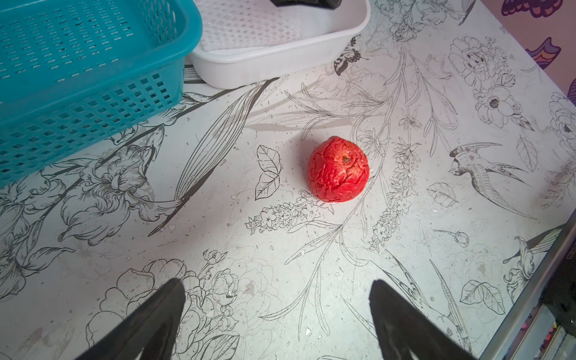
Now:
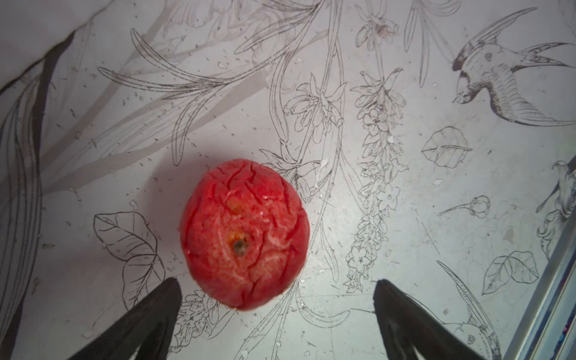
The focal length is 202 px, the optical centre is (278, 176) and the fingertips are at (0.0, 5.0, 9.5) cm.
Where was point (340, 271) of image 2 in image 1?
[368, 233]
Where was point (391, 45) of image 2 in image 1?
[416, 131]
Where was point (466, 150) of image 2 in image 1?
[455, 201]
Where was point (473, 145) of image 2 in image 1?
[459, 200]
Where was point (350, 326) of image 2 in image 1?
[367, 272]
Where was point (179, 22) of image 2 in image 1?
[321, 87]
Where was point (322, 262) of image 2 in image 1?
[358, 222]
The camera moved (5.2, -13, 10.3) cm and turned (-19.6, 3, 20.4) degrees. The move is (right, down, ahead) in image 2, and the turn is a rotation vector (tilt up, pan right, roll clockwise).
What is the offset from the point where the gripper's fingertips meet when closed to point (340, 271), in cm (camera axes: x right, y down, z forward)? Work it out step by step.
Same point in image 1: (368, 233)
Lens distortion: small
Without the rotation = (368, 233) rotated by (19.6, -3, -20.4) degrees = (357, 132)
Parallax in y = 132 − 271 = -139 px
Pixels from centre = 132 − 176 = -44 px
Depth = (focal length × move down − pixels from centre × move ahead) ÷ parallax = (202 × (-13) − (-44) × 10.3) ÷ (-139) = (-2626 − (-453.2)) ÷ (-139) = -2172.8 ÷ (-139) = 15.6 cm
Right of the camera ≈ 4.8 cm
Down from the camera ≈ 6.9 cm
From the fingertips = (right, down, depth) − fingertips = (4.8, 6.9, 15.6) − (0.0, 5.0, 9.5) = (4.8, 1.9, 6.1) cm
Between the fingers? no
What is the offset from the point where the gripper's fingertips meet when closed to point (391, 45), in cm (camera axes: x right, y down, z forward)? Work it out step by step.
Same point in image 1: (416, 131)
Lens distortion: small, but non-square pixels can throw off triangulation
Depth ≈ 16.1 cm
Right of the camera ≈ 9.0 cm
Down from the camera ≈ -9.8 cm
From the fingertips = (right, down, depth) − fingertips = (9.0, -9.8, 16.1) − (0.0, 5.0, 9.5) = (9.0, -14.8, 6.6) cm
Between the fingers? no
